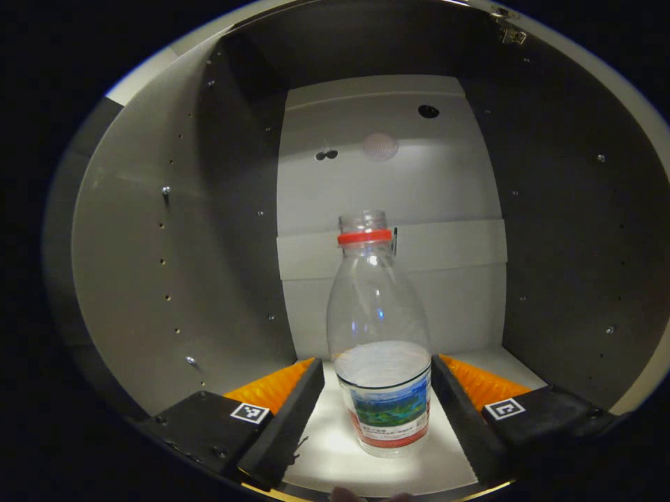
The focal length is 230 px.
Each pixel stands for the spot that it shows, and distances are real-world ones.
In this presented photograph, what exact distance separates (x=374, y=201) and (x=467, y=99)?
30.1 centimetres

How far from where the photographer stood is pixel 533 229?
177 mm

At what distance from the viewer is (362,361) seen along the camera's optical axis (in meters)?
0.109

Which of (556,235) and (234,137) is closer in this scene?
(556,235)

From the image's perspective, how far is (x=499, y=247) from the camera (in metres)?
0.246

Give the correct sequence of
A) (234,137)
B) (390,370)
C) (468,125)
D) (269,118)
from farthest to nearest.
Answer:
(269,118) > (468,125) > (234,137) > (390,370)

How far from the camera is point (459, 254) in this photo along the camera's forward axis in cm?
25.8

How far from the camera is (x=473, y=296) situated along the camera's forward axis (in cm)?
25.6

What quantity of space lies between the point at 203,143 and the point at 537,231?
14.93 inches

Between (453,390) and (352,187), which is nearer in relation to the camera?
(453,390)

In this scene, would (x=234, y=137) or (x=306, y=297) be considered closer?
(x=234, y=137)

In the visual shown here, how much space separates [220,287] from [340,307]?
0.155m

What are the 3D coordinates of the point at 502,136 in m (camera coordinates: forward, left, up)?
(0.200, -0.219, 0.183)

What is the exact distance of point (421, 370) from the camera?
0.349 feet

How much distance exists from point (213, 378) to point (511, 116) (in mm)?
478

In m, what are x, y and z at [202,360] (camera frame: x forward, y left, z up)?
(0.160, 0.133, -0.114)

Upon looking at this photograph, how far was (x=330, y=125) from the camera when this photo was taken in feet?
1.035

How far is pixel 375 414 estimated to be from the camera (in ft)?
0.334

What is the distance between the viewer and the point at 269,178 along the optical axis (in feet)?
1.046

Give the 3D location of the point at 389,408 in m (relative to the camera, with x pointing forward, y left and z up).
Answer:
(0.100, -0.028, -0.109)

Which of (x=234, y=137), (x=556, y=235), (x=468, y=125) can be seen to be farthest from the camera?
(x=468, y=125)

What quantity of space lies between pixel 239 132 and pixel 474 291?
0.402 metres

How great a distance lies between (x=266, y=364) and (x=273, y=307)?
0.094 metres
